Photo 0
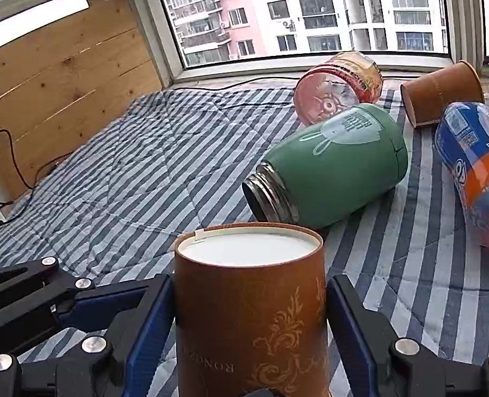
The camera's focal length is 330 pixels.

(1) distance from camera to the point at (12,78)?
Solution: The depth is 48.6cm.
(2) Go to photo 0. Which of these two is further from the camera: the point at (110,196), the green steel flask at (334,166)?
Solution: The point at (110,196) is further away.
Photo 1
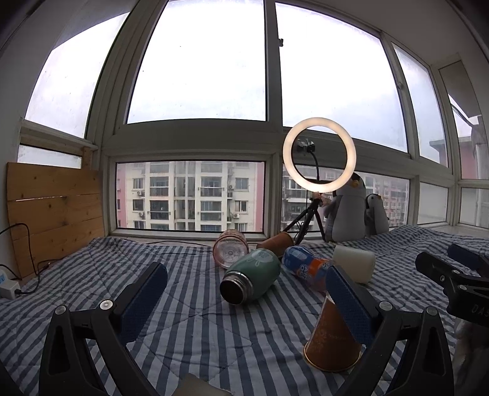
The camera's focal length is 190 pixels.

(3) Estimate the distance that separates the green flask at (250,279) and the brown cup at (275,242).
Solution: About 22.0cm.
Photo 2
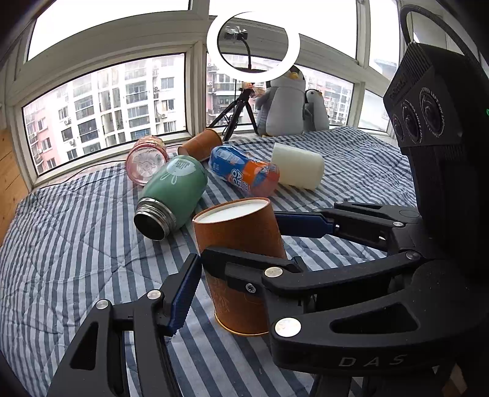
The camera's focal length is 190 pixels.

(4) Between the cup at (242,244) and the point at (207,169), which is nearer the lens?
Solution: The cup at (242,244) is nearer.
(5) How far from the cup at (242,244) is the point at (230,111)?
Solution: Looks like 56.2cm.
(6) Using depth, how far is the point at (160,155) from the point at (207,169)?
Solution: roughly 11.1cm
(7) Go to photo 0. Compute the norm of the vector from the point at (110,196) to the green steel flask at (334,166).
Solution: My estimate is 28.5cm.
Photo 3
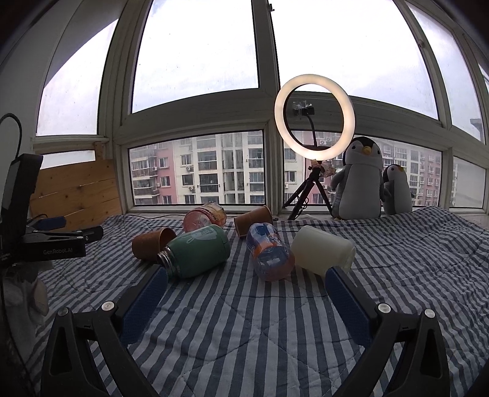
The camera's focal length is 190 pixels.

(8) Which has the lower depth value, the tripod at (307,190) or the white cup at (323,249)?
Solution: Looks like the white cup.
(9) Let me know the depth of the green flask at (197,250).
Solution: Somewhere near 29.7cm.
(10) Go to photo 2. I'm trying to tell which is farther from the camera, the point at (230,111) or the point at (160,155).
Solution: Looks like the point at (230,111).
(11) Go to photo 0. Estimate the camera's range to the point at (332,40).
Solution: Estimated at 60.9cm.
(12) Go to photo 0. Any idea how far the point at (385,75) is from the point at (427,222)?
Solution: My estimate is 38.8cm.
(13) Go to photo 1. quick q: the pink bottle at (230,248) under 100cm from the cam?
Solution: yes
